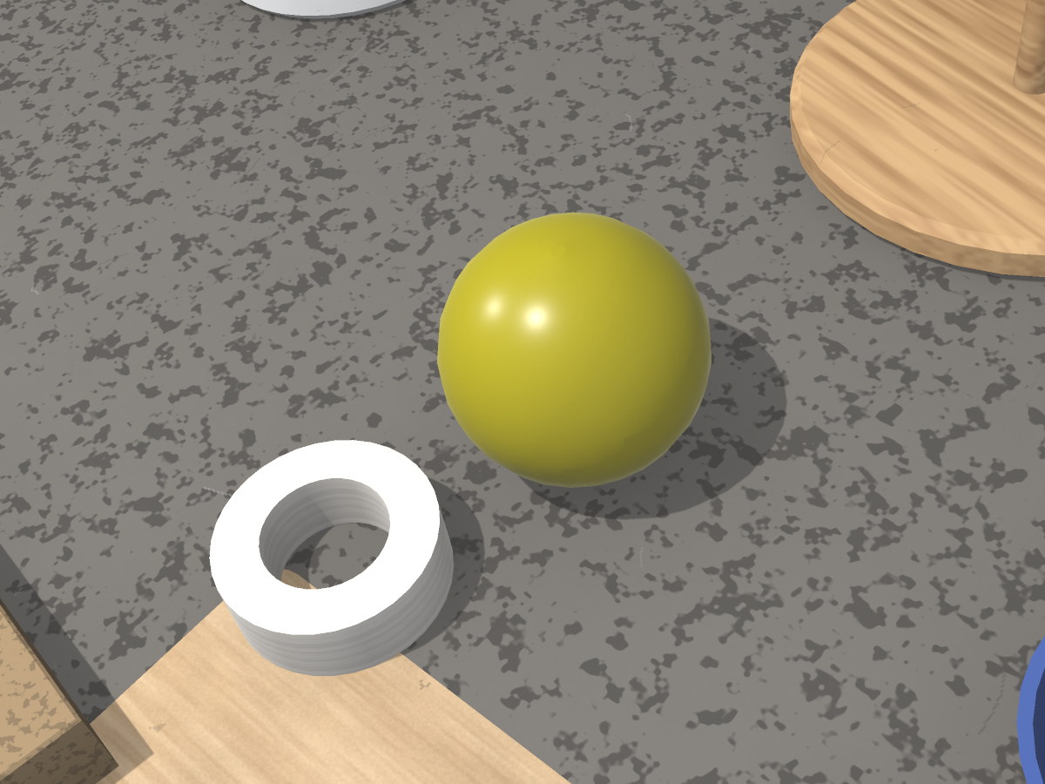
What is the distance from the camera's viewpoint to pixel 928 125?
1.286 ft

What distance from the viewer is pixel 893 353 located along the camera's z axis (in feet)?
1.168

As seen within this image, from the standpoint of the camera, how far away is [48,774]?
0.292 meters

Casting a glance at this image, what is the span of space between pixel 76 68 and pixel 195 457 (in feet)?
0.683

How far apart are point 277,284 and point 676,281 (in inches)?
5.82

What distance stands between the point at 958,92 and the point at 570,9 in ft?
0.483

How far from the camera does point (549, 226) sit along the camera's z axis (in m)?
0.310

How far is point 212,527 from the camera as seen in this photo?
0.349 metres

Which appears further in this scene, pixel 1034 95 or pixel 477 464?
pixel 1034 95

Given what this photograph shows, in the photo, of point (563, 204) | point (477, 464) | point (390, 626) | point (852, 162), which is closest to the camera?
point (390, 626)

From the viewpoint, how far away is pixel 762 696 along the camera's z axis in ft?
0.974

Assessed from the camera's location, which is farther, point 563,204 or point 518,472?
point 563,204

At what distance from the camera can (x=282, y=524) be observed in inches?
13.05

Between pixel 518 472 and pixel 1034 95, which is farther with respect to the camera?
pixel 1034 95

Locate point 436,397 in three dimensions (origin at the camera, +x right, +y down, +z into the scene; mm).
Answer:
(-24, 2, 368)

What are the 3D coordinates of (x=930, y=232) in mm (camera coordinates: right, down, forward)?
(112, -44, 367)

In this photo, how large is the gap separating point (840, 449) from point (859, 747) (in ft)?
0.265

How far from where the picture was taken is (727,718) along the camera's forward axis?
0.295 metres

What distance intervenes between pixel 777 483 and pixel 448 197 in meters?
0.150

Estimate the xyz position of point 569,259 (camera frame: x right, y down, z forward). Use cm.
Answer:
(1.0, -3.0, 30.0)

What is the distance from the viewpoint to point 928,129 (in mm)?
391

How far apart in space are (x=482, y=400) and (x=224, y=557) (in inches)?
2.90

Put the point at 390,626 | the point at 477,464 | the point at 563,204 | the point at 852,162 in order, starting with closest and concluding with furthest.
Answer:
the point at 390,626 → the point at 477,464 → the point at 852,162 → the point at 563,204
